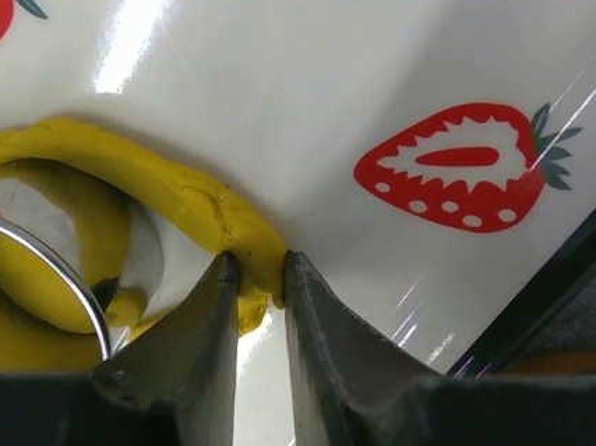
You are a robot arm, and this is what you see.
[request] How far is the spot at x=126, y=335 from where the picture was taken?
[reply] 16 cm
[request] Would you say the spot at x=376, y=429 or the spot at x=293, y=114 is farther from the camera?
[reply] the spot at x=293, y=114
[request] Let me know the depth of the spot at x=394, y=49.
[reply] 12 cm
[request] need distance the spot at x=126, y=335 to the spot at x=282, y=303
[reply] 4 cm
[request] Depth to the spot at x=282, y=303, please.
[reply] 15 cm
